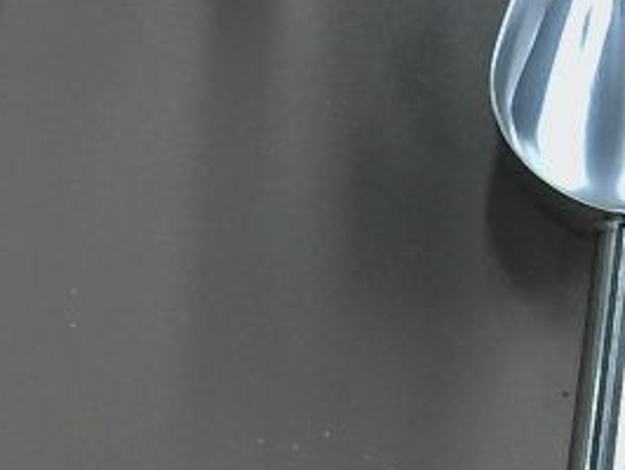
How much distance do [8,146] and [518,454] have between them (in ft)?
0.687

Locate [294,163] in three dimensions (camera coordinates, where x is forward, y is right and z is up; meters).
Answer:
(0.385, -0.006, 0.025)

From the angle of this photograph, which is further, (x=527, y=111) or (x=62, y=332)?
(x=62, y=332)

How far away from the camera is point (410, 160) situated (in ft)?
1.254

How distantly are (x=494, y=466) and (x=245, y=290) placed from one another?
10.3cm

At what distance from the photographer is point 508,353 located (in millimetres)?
361

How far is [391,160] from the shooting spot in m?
0.383

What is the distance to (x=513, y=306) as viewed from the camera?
36.5cm

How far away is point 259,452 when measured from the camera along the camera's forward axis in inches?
14.12

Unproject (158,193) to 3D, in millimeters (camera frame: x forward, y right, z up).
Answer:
(386, -54, 14)

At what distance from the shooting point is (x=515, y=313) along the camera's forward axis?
0.364 m

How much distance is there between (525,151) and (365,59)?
0.273 ft

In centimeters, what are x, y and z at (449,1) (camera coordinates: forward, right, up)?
(39.7, 4.9, 8.4)

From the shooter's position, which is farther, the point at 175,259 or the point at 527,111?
the point at 175,259

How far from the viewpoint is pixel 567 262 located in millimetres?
368

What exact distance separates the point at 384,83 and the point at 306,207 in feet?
0.174

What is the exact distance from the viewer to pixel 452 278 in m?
0.369

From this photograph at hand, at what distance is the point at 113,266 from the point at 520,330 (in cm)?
14.2

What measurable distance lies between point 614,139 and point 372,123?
8.4 cm

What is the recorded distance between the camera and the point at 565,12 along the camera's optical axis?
366 millimetres
